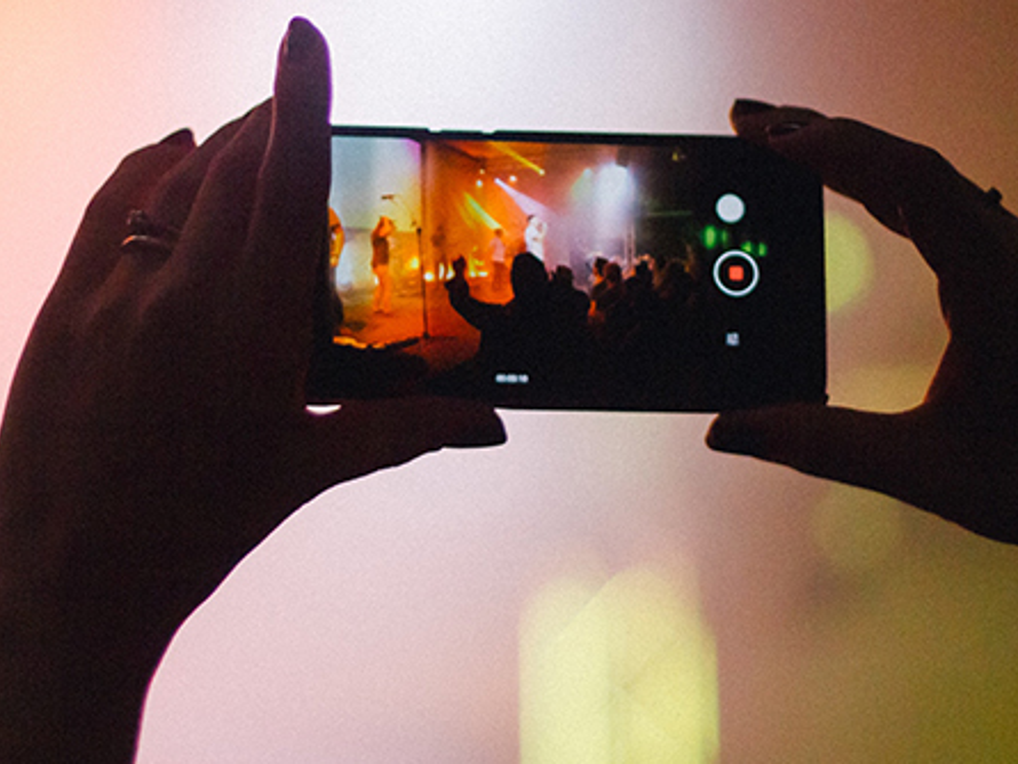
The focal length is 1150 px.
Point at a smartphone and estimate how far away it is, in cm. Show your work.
Position in the image: (570, 273)
Edges: (328, 264), (822, 282)
Span in the image = √((822 - 328)² + (282 - 264)²) = 494 px
True span ≈ 14.3 cm
Depth = focal length · true span / span in the image = 1150 · 14.3 / 494 = 33.3 cm
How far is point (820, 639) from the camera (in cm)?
47.7
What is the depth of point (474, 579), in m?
0.478
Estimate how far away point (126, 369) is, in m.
0.240
